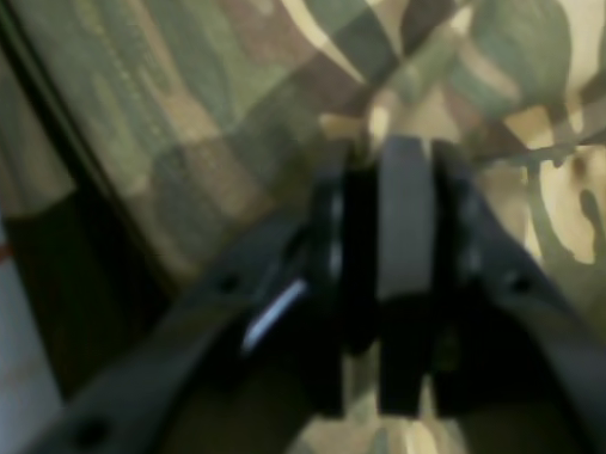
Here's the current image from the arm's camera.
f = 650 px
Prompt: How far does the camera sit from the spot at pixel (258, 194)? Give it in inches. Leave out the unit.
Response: 6.2

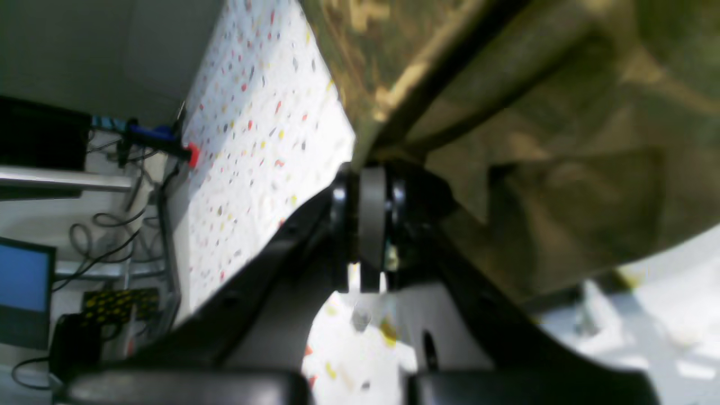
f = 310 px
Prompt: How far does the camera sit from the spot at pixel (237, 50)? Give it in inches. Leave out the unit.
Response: 15.8

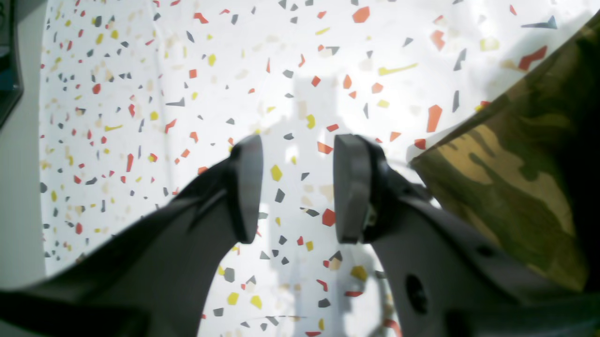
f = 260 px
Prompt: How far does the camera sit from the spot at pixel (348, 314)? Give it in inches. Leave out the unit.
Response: 8.1

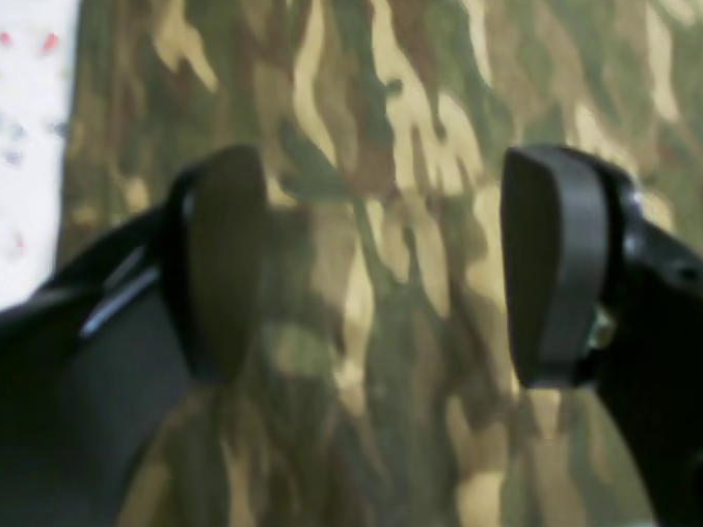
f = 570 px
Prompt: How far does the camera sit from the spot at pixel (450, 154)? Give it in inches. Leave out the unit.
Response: 8.0

